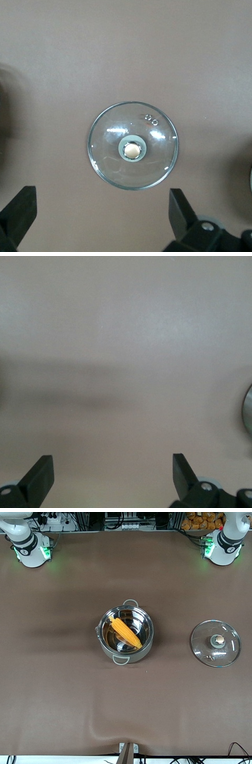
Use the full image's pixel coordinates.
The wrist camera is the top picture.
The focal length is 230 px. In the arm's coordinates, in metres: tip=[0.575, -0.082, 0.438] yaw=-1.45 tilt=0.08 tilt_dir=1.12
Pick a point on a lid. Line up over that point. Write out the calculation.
Lid: pixel (133, 145)
Where the gripper would land: (124, 130)
Offset right in the picture ≈ 0.022 m
Offset up in the picture ≈ -0.032 m
Picture right, in the arm's axes = (cos(yaw), sin(yaw)) = (cos(-1.45), sin(-1.45)) = (0.121, -0.993)
Picture up, in the arm's axes = (-sin(yaw), cos(yaw)) = (0.993, 0.121)
Move = offset right * picture right + offset up * picture up = 0.022 * (0.121, -0.993) + (-0.032) * (0.993, 0.121) = (-0.029, -0.026) m
Target = tip + move = (0.575, -0.082) + (-0.029, -0.026) = (0.546, -0.108) m
Length of the move = sqrt((-0.029)^2 + (-0.026)^2) = 0.039 m
Lined up to begin with (within 0.02 m)? 0.039 >= 0.02, so no
